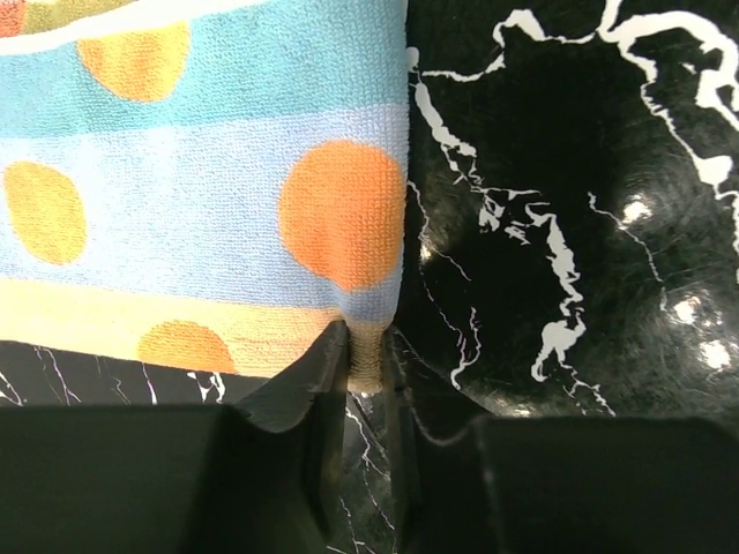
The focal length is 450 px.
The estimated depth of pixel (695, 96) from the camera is 10.5 centimetres.
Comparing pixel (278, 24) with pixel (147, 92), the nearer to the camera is pixel (278, 24).
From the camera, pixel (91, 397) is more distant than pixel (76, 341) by 4.2 centimetres.
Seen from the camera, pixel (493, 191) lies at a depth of 12.8 centimetres.
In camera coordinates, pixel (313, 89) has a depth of 12.4 centimetres.
